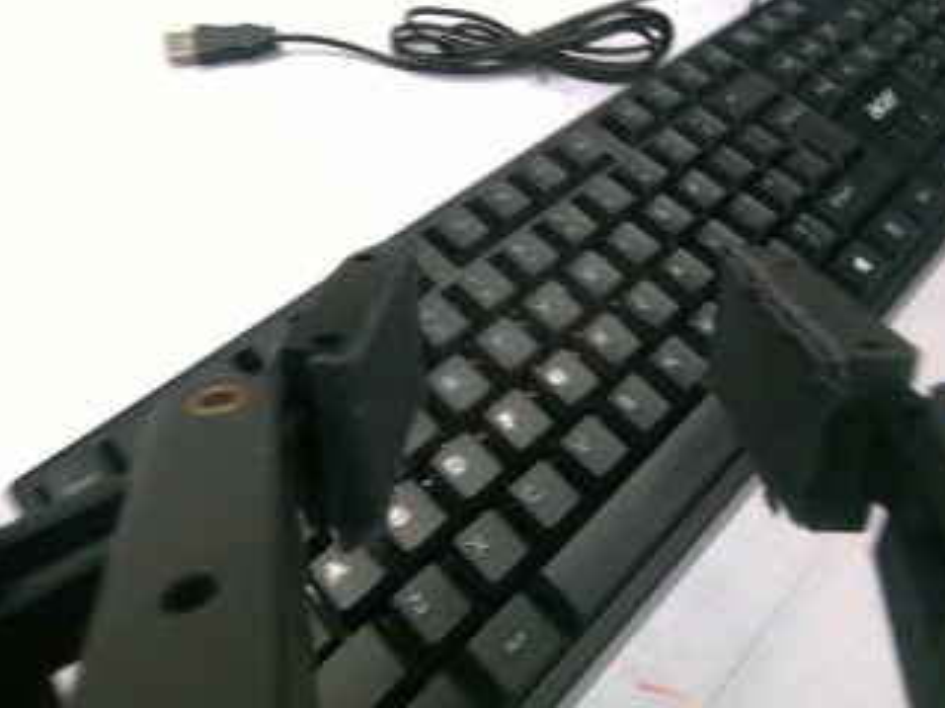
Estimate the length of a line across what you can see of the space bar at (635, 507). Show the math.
Real size ≈ 1.5 cm
Endpoints: (618, 492), (665, 533)
Size in the image = √((665 − 618)² + (533 − 492)²) = 62 px
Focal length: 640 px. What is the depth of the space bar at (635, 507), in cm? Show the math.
Distance = focal length × real size / size in the image = 640 × 1.5 / 62 = 15.5 cm
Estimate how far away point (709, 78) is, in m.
0.253
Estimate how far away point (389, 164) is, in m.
0.246
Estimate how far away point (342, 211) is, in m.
0.231
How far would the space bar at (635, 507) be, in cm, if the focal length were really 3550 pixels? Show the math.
Distance = focal length × real size / size in the image = 3550 × 1.5 / 62 = 85.9 cm
